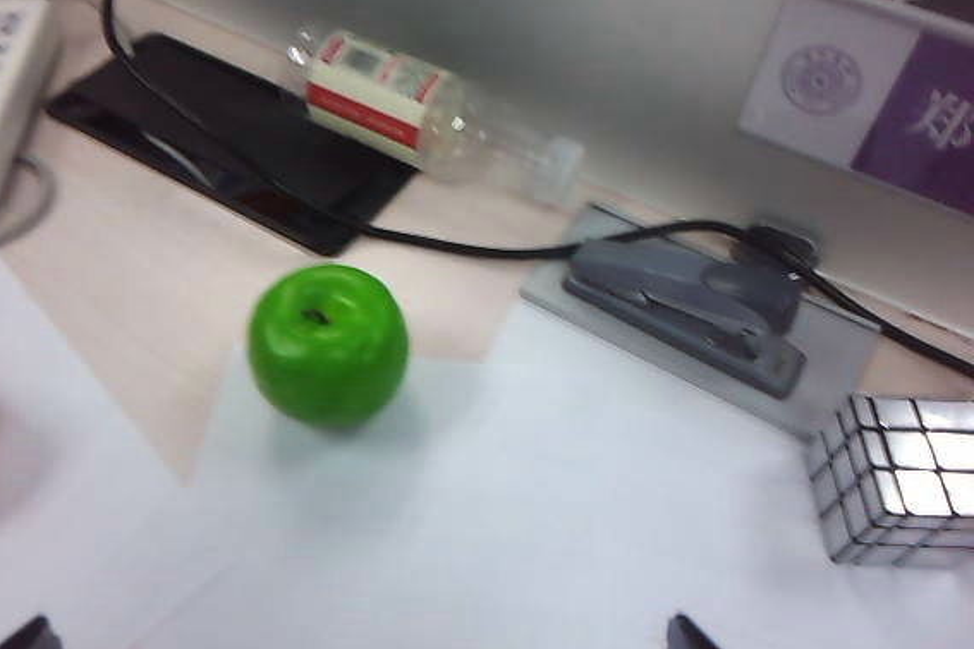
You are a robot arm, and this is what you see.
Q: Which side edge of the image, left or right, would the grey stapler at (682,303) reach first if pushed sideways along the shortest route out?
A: right
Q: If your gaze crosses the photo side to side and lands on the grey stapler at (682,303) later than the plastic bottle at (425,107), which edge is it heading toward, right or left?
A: right
